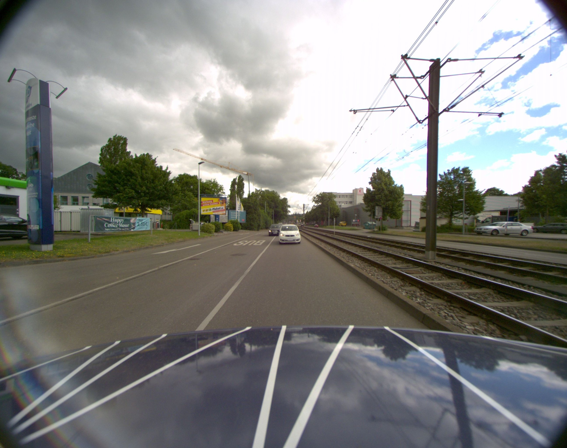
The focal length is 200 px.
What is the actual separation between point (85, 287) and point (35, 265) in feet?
13.1

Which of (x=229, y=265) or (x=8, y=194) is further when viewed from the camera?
(x=8, y=194)

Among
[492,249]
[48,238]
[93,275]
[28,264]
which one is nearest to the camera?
[93,275]

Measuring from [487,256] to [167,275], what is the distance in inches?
569

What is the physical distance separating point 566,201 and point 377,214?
20713mm

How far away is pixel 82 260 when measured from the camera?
8660 mm

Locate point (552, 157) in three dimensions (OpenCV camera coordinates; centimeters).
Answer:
(2114, -538, 1571)

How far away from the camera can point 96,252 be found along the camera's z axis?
32.0ft

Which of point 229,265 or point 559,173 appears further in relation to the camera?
point 559,173

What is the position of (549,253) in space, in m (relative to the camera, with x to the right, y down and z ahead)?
(15.55, 1.61, 11.70)

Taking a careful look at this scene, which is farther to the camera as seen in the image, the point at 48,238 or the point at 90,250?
the point at 90,250

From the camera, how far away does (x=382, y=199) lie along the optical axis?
113 feet

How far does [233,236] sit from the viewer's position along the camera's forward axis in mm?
25852

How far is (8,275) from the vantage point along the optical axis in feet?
20.9

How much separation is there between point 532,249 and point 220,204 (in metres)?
31.5

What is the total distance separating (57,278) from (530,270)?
1521 centimetres

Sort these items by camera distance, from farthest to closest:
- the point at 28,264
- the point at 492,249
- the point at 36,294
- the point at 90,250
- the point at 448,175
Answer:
the point at 448,175 > the point at 492,249 > the point at 90,250 > the point at 28,264 > the point at 36,294

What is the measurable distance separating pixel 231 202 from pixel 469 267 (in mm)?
42140

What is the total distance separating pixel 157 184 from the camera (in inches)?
770

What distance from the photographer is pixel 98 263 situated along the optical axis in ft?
28.2

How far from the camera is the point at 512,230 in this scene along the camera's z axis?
20.7 meters

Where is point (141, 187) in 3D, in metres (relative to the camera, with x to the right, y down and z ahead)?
(-13.62, -3.69, 18.92)

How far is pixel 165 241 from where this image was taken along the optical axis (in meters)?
15.4
